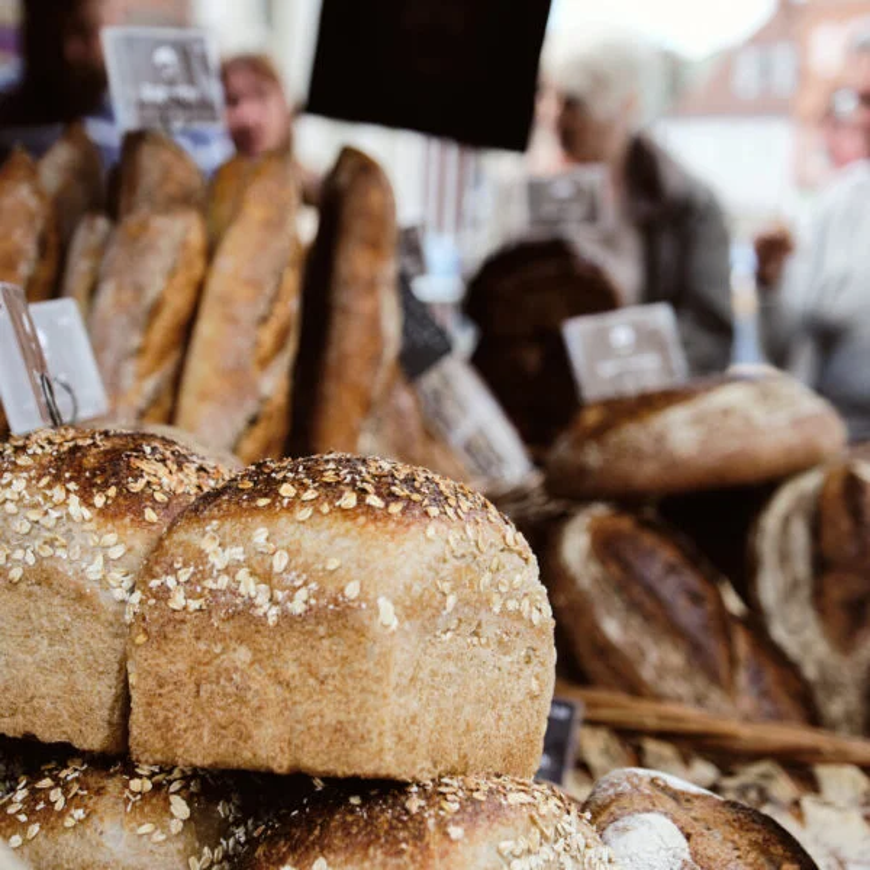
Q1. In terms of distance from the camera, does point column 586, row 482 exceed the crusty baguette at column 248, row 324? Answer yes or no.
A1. yes

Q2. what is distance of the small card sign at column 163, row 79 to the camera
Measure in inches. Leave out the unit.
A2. 62.6

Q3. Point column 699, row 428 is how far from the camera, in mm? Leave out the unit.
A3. 1646

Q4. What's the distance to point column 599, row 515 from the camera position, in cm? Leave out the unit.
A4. 164.9

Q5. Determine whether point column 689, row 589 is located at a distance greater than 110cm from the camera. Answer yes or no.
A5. yes

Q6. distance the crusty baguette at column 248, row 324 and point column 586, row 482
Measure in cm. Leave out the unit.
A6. 44.8

